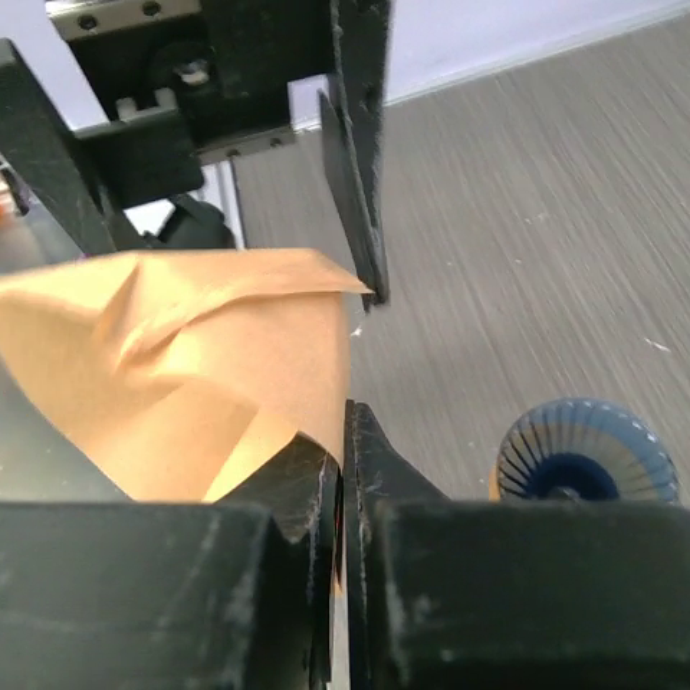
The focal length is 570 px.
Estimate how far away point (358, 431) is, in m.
0.12
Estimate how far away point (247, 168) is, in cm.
73.7
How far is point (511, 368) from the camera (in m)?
0.55
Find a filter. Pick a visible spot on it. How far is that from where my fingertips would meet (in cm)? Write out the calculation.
Where the fingertips would meet: at (342, 412), depth ≈ 14.9 cm
Filter: at (582, 449), depth ≈ 35.2 cm
Ahead = object depth − fingertip depth = 35.2 − 14.9 = 20.3 cm
Right of the fingertips ≈ 14.7 cm
Down from the fingertips ≈ 4.8 cm
Total distance = √(ahead² + right² + down²) = √(20.3² + 14.7² + 4.8²) = 25.5 cm
